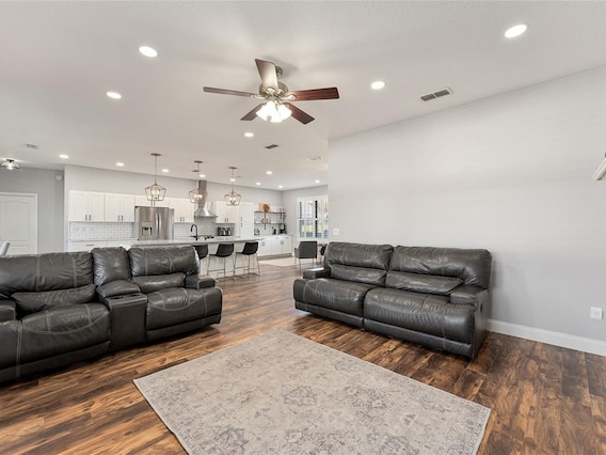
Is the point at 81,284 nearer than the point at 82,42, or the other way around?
the point at 82,42

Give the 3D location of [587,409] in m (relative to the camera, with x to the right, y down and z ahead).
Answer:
(2.01, 1.29, 1.90)

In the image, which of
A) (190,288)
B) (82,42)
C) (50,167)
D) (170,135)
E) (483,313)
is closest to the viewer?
(82,42)

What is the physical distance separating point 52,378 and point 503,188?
4.99 metres

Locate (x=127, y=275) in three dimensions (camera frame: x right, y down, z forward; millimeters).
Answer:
(-2156, 586, 3458)

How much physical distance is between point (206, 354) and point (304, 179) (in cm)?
733

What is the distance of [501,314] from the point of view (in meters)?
3.30

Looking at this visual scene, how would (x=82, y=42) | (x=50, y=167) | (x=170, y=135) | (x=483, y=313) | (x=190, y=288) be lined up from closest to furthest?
(x=82, y=42) < (x=483, y=313) < (x=190, y=288) < (x=170, y=135) < (x=50, y=167)

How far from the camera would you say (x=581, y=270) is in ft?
9.24

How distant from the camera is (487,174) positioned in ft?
11.2

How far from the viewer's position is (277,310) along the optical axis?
4.28 meters

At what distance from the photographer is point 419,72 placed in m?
2.86

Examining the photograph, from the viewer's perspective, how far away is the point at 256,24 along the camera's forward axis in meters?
2.18

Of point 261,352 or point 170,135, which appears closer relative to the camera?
point 261,352

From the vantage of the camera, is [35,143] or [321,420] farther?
[35,143]

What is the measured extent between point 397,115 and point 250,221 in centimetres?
767

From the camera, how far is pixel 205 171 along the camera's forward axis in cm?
810

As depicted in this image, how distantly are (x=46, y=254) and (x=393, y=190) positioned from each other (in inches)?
178

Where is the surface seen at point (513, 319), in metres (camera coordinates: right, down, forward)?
(2.52, 1.10, 3.22)

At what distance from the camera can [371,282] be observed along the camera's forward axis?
12.5ft

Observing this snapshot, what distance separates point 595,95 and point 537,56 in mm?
852

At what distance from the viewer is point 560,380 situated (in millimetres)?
2271

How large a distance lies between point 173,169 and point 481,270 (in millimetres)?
7598
